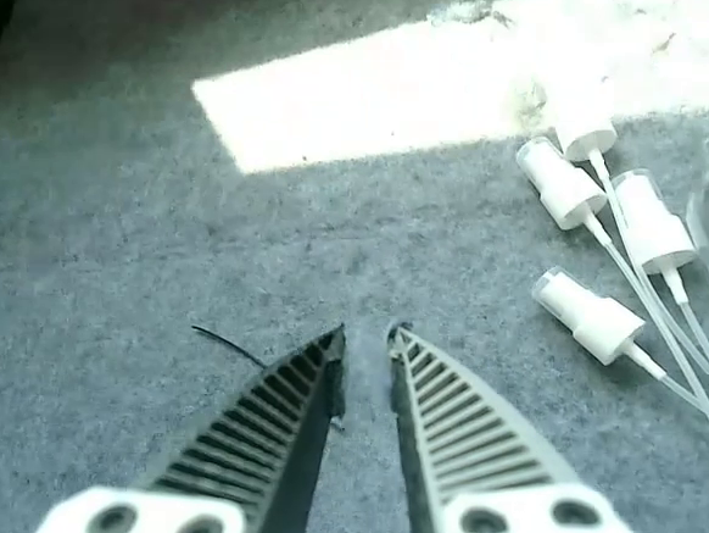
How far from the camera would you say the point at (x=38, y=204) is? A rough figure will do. It's roughly 42 cm from the lens.
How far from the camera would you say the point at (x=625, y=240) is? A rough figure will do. It's roughly 22 cm from the lens.
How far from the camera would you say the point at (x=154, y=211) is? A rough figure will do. It's roughly 36 cm from the lens.
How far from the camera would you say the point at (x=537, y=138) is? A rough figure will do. It's roughly 26 cm from the lens.
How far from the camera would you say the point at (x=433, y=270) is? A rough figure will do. It's roughly 26 cm from the lens.
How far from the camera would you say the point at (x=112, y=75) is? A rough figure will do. It's roughly 43 cm from the lens.
